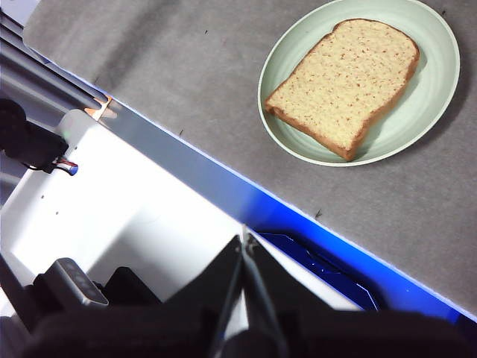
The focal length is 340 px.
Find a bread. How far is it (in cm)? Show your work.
Pixel: (355, 74)
Endpoints: (306, 132), (389, 26)
Span in the image = √((389 - 306)² + (132 - 26)²) = 135 px
True span ≈ 13.8 cm
Distance from the camera = focal length × true span / span in the image = 340 × 13.8 / 135 = 34.8 cm
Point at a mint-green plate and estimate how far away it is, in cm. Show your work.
Pixel: (419, 108)
Endpoints: (258, 83), (456, 83)
Span in the image = 456 - 258 = 198 px
True span ≈ 19.5 cm
Distance from the camera = focal length × true span / span in the image = 340 × 19.5 / 198 = 33.5 cm
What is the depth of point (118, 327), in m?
0.053
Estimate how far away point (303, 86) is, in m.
0.359
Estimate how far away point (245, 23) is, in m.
0.455
